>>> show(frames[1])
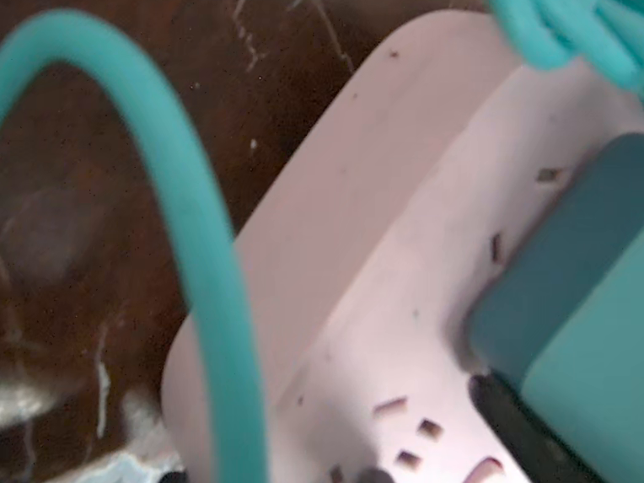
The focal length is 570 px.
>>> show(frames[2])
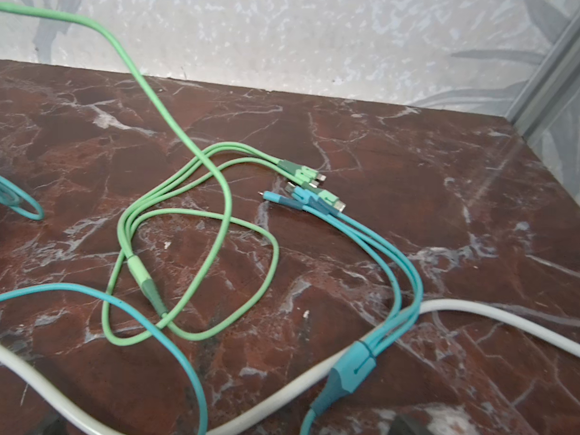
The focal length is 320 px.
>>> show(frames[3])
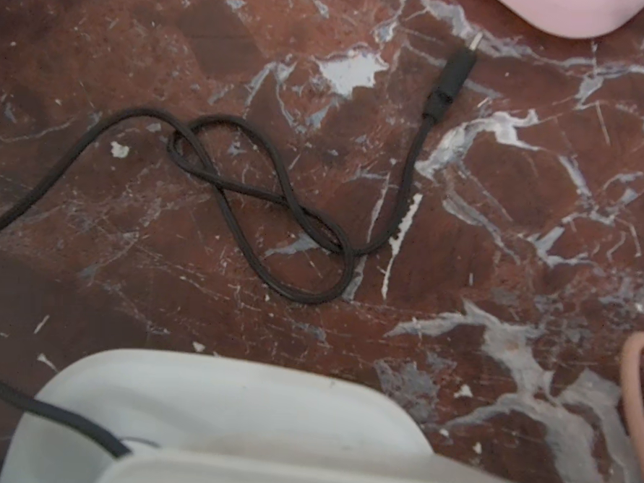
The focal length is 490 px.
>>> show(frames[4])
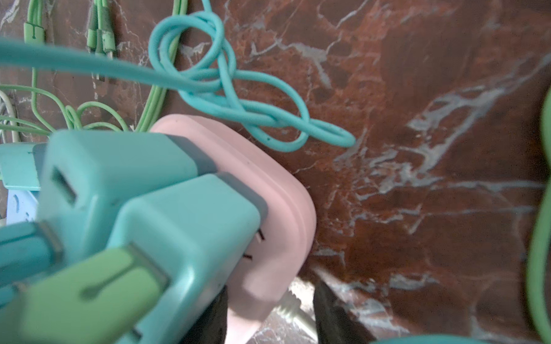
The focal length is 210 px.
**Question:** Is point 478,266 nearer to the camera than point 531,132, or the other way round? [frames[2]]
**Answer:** point 478,266

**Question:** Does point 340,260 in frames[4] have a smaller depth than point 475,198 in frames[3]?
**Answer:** yes

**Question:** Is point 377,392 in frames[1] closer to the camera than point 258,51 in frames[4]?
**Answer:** yes

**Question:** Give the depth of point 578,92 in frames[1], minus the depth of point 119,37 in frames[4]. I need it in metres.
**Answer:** -0.08 meters

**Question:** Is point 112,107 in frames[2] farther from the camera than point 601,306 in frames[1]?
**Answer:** yes

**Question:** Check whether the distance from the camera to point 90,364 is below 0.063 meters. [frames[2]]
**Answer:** no

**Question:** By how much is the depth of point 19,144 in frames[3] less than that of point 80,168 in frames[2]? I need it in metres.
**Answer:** 0.09 meters

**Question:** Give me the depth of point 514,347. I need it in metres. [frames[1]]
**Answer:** 0.09 meters

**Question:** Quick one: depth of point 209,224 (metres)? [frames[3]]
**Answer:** 0.15 meters

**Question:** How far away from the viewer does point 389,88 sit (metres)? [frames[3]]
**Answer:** 0.16 meters

